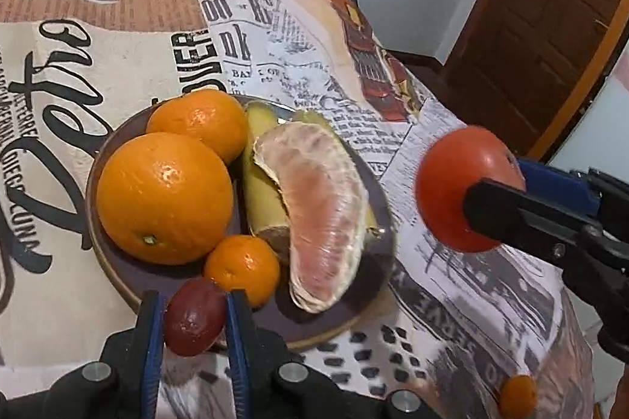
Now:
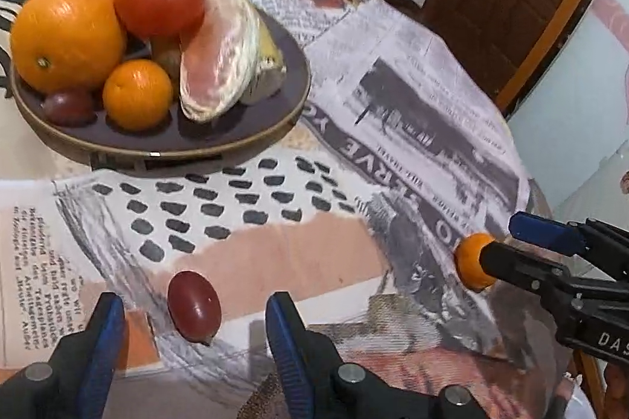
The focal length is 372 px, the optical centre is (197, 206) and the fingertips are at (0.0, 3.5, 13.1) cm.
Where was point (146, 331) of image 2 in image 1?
out of view
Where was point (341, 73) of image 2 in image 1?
[413, 211]
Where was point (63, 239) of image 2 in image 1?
out of view
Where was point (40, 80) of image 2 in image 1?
[137, 250]
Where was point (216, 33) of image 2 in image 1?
[327, 211]
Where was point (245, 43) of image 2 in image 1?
[358, 227]
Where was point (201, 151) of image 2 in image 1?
[308, 340]
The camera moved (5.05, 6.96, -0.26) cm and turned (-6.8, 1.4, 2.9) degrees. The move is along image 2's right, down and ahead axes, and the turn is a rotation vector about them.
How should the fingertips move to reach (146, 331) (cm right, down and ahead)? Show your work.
In image 1: out of view, so can't triangulate
Depth by eye ≈ 14.2 cm
Right of the camera ≈ -2.0 cm
Down from the camera ≈ 5.0 cm
From the fingertips = (right, down, depth) - fingertips = (-2.0, 5.0, 14.2) - (0.0, 3.5, 13.1) = (-2.0, 1.5, 1.1) cm
Between the fingers? maybe
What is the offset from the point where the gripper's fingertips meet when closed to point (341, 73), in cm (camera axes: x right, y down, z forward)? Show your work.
In image 1: (413, 211)
Lens distortion: too large to triangulate
Depth by eye ≈ 26.2 cm
Right of the camera ≈ 11.2 cm
Down from the camera ≈ -10.4 cm
From the fingertips = (right, down, depth) - fingertips = (11.2, -10.4, 26.2) - (0.0, 3.5, 13.1) = (11.2, -13.9, 13.1) cm
Between the fingers? no
